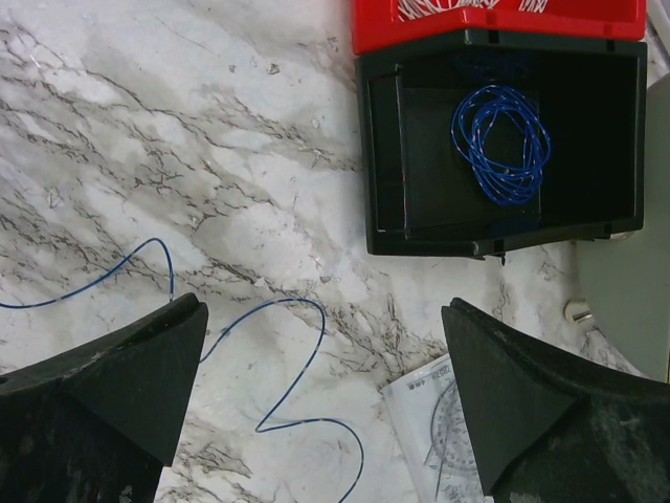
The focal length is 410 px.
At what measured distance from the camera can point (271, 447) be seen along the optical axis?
27.7 centimetres

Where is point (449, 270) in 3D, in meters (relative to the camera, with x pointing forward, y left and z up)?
(0.315, -0.085, -0.013)

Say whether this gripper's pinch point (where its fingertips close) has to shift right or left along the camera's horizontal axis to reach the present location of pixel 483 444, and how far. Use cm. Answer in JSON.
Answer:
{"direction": "right", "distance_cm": 4.4}

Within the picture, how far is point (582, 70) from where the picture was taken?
0.27 meters

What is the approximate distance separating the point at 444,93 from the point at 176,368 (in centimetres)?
25.9

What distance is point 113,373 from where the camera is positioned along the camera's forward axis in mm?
91

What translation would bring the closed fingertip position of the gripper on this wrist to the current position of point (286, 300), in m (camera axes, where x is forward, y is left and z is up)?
(0.116, 0.028, -0.010)

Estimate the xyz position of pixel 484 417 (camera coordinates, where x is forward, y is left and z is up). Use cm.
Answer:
(10.7, -3.8, -4.3)

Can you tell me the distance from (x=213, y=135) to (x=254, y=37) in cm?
6.6

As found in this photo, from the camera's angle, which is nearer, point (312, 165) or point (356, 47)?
point (356, 47)

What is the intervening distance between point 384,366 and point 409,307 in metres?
0.05

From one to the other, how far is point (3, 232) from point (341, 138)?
7.85 inches

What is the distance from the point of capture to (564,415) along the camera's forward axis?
69 millimetres

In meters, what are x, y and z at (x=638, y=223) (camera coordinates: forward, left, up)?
(0.271, -0.201, 0.021)

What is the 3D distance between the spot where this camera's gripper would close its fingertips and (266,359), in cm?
13.8

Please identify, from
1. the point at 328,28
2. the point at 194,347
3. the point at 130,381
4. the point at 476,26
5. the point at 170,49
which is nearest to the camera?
the point at 130,381

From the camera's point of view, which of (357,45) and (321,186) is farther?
(321,186)

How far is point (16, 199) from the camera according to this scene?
0.21 m

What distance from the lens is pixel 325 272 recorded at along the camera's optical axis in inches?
10.99

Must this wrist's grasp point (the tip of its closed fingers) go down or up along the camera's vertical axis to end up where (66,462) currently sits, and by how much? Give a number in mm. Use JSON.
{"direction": "down", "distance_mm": 19}

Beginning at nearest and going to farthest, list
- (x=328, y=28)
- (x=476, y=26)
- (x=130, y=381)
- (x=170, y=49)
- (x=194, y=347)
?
(x=130, y=381) → (x=194, y=347) → (x=476, y=26) → (x=170, y=49) → (x=328, y=28)

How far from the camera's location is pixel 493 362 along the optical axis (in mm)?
100

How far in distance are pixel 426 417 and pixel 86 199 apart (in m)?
0.28

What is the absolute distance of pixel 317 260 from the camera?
0.907ft

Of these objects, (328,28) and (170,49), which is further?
(328,28)

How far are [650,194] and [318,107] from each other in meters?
0.23

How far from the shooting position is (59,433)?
73mm
